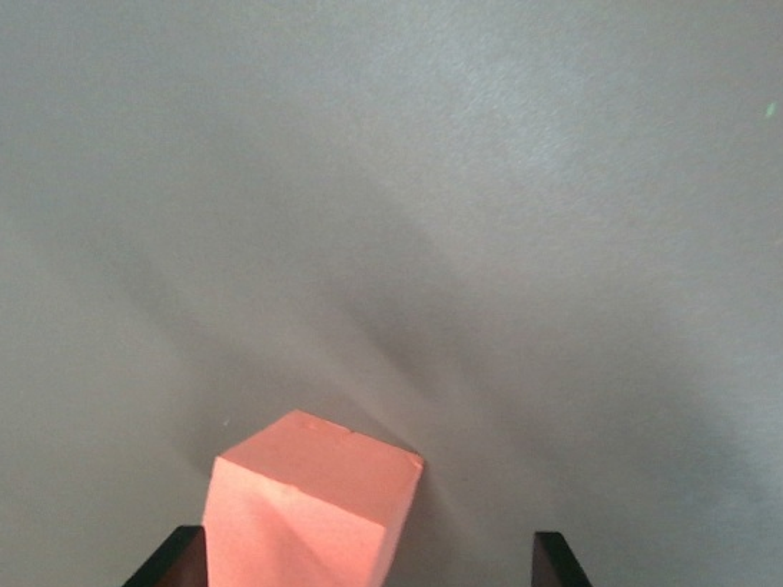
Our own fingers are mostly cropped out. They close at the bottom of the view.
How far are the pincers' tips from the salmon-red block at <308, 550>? 25 mm
